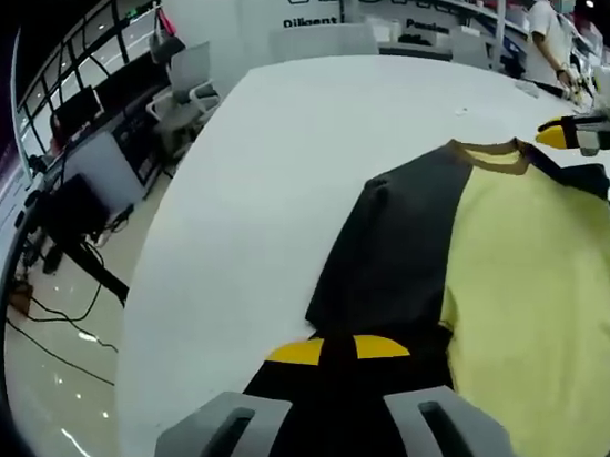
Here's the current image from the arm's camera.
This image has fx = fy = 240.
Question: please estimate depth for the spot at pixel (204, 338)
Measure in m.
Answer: About 0.144 m

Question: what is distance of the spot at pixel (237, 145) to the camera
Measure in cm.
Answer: About 30.5 cm

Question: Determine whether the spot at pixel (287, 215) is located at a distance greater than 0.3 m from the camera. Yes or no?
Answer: No

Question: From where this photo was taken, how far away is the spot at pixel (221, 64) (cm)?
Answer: About 173.7 cm

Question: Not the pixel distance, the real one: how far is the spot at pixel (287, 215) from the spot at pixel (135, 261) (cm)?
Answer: About 154.2 cm

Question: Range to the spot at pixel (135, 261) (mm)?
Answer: About 1252 mm

